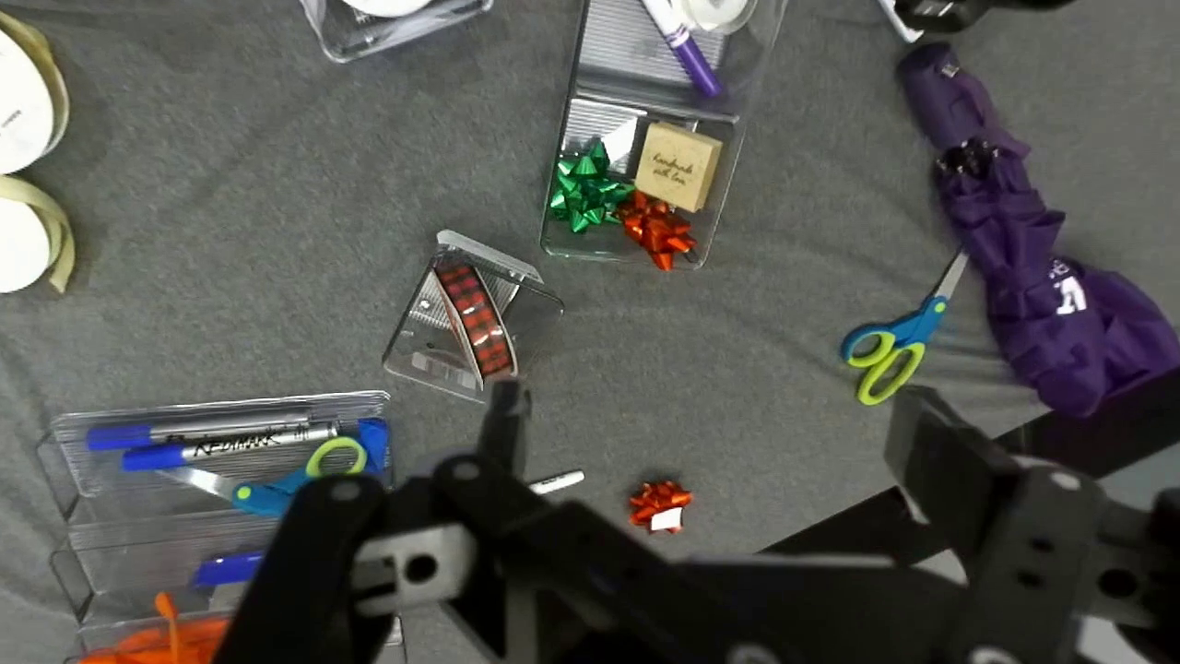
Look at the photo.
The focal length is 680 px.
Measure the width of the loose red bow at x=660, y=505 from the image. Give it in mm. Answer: 54mm
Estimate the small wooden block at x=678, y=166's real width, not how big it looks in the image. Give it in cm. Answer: 5.8cm
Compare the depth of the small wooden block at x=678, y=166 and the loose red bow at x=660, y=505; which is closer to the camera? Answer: the small wooden block
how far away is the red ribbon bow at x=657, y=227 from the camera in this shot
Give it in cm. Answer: 49.4cm
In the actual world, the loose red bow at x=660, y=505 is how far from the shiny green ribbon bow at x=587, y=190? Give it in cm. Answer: 32.4cm
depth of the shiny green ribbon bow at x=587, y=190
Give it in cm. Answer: 50.8cm
